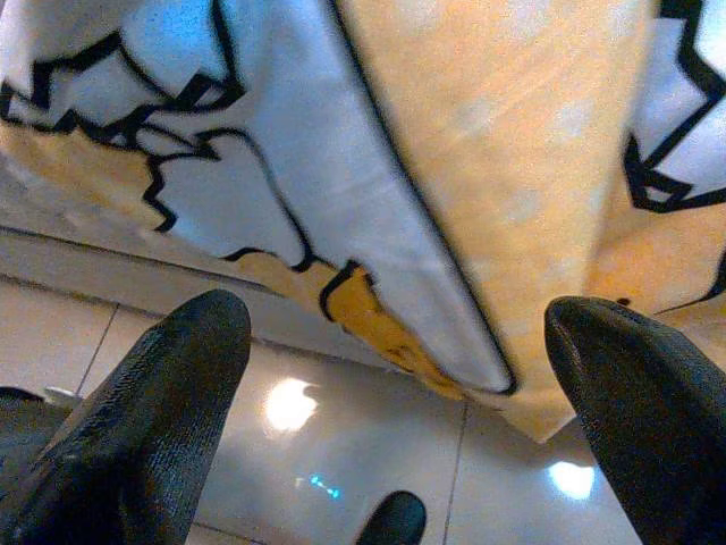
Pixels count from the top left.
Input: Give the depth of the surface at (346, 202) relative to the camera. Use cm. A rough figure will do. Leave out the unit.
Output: 19
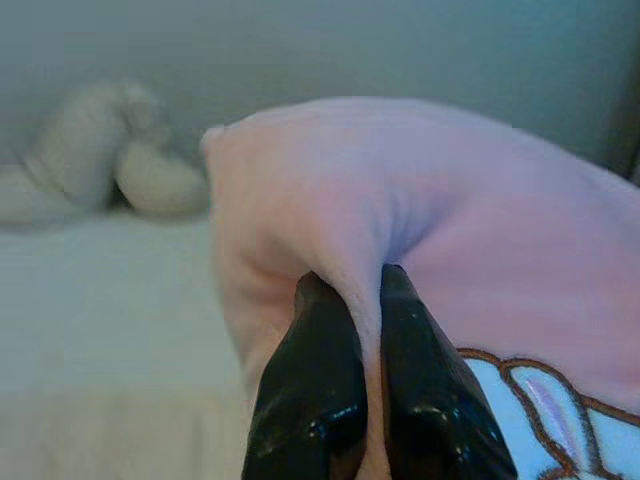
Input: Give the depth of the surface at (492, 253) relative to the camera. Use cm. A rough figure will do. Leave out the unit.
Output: 12
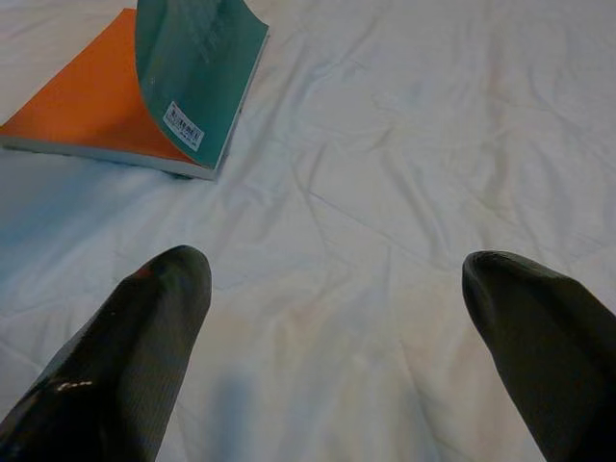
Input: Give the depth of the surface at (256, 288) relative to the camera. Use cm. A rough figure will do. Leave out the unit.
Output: 21
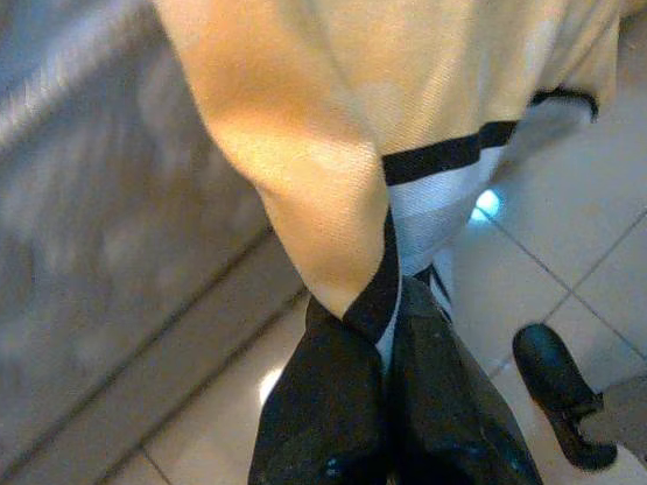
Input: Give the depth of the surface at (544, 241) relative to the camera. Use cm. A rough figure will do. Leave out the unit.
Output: 66
